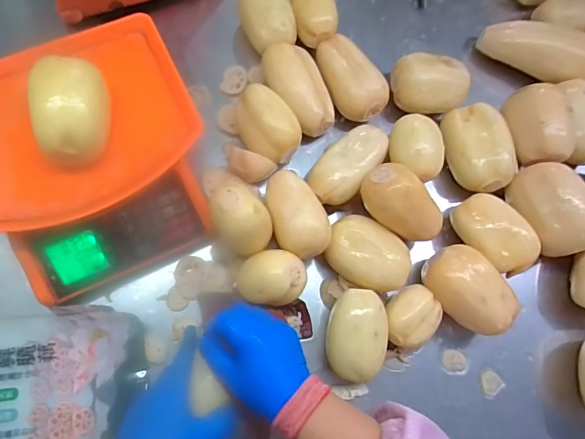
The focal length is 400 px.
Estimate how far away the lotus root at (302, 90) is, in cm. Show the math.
Edges: (269, 46), (330, 128)
Physical size ≈ 14.7 cm
Size in the image = √((330 - 269)² + (128 - 46)²) = 102 px
Depth = focal length × physical size / size in the image = 400 × 14.7 / 102 = 57.6 cm
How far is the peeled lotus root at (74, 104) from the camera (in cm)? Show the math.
Edges: (67, 55), (67, 166)
Physical size ≈ 11.8 cm
Size in the image = 166 - 55 = 111 px
Depth = focal length × physical size / size in the image = 400 × 11.8 / 111 = 42.5 cm
